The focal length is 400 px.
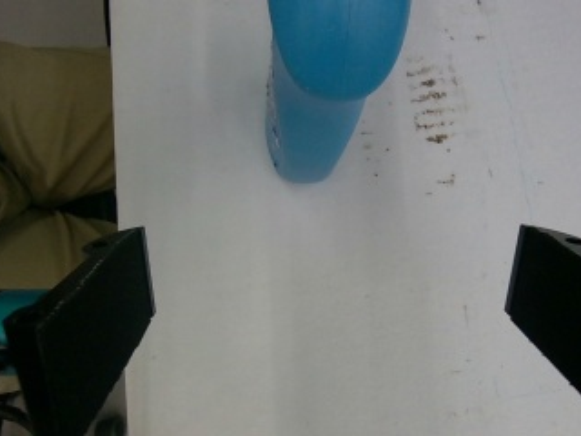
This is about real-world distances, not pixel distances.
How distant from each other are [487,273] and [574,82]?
0.563 ft

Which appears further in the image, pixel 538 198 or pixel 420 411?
pixel 538 198

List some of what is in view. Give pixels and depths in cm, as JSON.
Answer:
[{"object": "bottle", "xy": [329, 82], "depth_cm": 14.4}]

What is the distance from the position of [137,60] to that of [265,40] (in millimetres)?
98

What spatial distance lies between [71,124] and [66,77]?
1.93 inches

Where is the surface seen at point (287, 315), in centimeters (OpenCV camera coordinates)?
(-0.2, 6.6, 26.8)

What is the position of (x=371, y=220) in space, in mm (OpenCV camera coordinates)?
(57, 2, 283)

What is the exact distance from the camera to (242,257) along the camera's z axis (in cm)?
27.3

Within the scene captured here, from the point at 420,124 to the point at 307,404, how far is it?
0.704 feet

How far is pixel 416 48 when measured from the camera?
1.012 feet

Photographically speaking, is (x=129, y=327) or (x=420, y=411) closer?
(x=129, y=327)

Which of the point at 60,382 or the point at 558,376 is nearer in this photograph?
the point at 60,382

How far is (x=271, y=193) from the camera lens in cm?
28.2

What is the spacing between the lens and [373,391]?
0.263 metres

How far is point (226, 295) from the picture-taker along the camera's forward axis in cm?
26.8

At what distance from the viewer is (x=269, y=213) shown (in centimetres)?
27.9

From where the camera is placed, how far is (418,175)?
0.954ft

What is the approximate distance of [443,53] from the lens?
0.309m
